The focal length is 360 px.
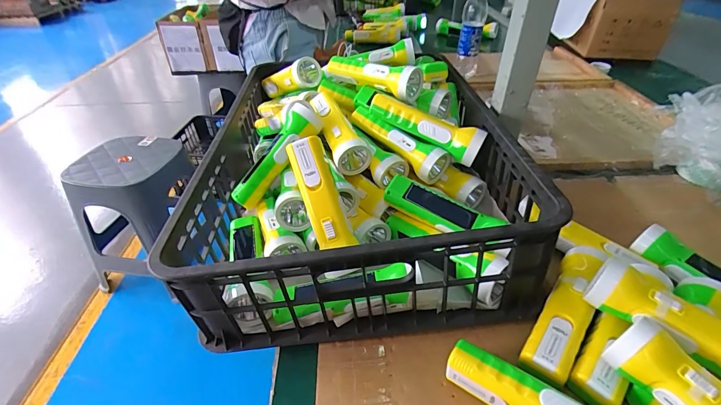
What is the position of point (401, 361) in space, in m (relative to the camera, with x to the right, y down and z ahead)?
(0.043, 0.166, 0.380)

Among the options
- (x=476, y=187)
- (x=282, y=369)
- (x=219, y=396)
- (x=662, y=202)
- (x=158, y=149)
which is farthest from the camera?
(x=158, y=149)

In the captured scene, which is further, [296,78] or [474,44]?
[474,44]

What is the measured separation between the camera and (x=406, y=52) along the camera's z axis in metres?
0.709

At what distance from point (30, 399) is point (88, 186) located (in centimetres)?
65.1

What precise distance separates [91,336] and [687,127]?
1672 millimetres

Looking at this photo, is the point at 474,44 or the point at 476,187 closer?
the point at 476,187

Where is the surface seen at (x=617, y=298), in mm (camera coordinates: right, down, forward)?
(241, 91, 343)

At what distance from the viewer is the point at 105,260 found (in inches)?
51.57

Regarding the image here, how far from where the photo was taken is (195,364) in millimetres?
1246

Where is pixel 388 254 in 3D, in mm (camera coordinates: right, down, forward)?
(25, 46, 323)

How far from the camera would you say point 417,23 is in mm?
1384

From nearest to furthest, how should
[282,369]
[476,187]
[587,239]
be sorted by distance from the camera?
[282,369], [587,239], [476,187]

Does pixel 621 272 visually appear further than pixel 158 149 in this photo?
No

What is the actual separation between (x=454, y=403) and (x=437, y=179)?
296 millimetres

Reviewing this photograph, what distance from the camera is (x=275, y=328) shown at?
15.77 inches

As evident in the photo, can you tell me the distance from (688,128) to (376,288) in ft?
1.924

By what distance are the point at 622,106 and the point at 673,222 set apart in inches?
16.12

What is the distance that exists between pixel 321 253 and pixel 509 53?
0.371 metres

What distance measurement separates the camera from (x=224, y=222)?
0.503 metres

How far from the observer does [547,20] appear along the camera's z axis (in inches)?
17.80

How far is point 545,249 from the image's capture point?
1.135 feet

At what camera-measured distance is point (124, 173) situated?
1.205 meters
